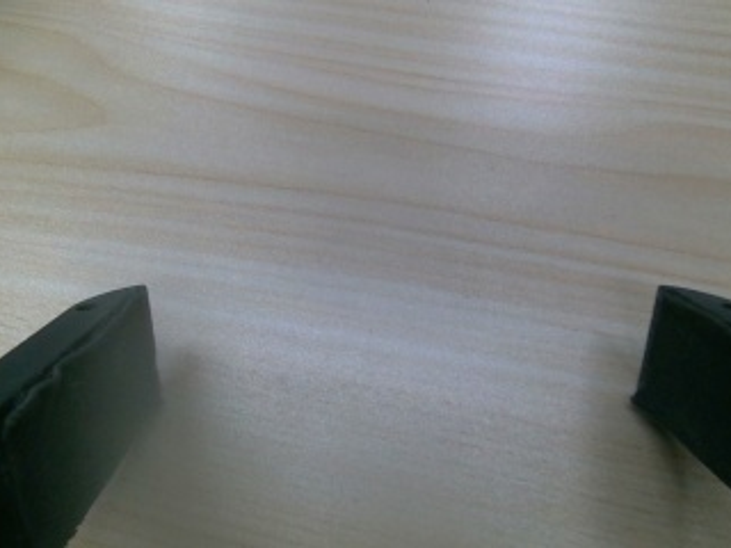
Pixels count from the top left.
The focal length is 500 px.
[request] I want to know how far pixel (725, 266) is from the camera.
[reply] Close to 12 centimetres.
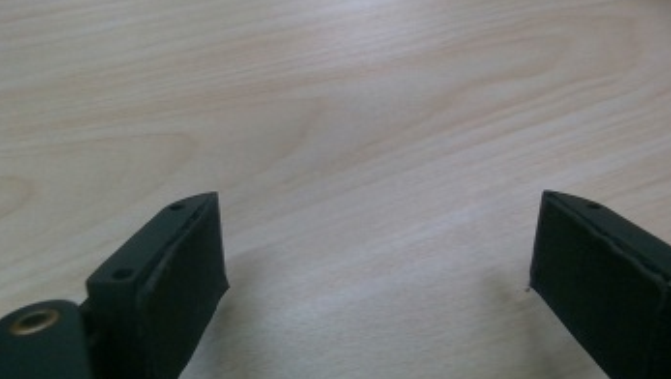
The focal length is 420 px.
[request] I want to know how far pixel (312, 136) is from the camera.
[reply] Close to 14 centimetres.
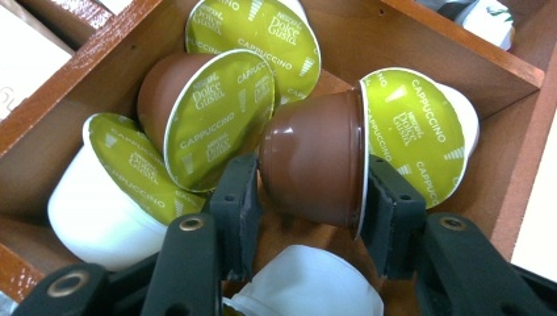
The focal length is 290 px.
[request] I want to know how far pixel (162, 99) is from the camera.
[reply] Close to 9 centimetres.
